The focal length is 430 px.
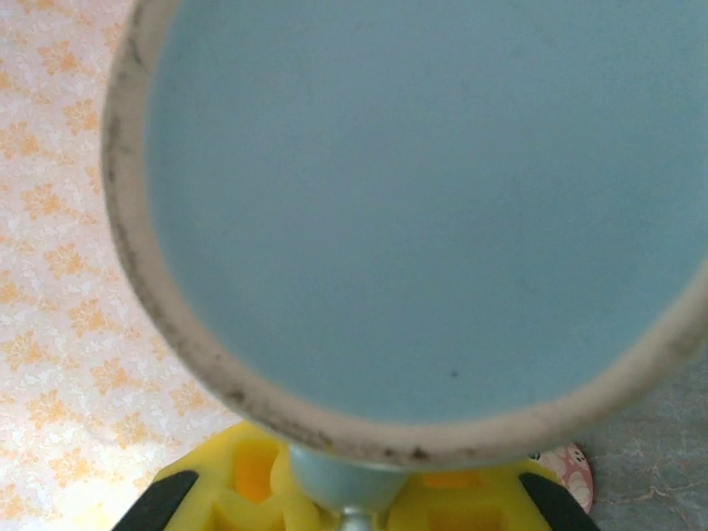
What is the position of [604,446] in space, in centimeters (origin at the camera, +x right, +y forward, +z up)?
(22.1, 38.6, -16.6)

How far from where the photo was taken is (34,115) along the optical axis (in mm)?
642

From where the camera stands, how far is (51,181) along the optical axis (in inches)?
25.41

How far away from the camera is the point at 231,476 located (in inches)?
2.44

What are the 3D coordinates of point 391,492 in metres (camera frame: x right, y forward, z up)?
(0.004, 0.056, -0.030)

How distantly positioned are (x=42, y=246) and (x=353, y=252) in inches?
29.51

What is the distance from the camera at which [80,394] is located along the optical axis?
646mm

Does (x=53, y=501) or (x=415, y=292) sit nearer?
(x=415, y=292)

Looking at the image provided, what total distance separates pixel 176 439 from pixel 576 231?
760 millimetres

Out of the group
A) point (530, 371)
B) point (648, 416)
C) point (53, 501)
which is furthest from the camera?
point (53, 501)

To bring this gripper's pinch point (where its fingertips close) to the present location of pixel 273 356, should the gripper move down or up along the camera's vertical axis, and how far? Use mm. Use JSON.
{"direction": "up", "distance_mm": 24}

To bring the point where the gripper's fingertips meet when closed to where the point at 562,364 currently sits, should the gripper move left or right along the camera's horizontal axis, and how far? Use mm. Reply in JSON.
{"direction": "right", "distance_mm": 24}

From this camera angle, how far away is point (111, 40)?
2.221 ft

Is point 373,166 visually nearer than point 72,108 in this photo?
Yes

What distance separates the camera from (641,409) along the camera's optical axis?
368 millimetres

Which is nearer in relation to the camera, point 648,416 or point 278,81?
point 278,81

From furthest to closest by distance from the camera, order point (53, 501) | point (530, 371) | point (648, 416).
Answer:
point (53, 501) → point (648, 416) → point (530, 371)

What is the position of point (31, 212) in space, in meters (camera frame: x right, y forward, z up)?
(-0.486, 0.636, 0.073)

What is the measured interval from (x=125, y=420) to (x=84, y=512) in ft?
0.453

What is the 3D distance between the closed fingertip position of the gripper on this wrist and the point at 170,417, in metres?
0.694

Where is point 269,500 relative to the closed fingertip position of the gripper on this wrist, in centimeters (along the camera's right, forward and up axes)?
(-1.2, -3.5, 0.3)

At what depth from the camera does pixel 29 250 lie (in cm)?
63.3

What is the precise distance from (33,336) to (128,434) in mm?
202

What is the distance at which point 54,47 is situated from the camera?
65.3 centimetres

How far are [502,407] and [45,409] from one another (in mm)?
777

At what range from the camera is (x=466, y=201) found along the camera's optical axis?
5.5 cm

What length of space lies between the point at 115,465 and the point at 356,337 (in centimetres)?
76.9
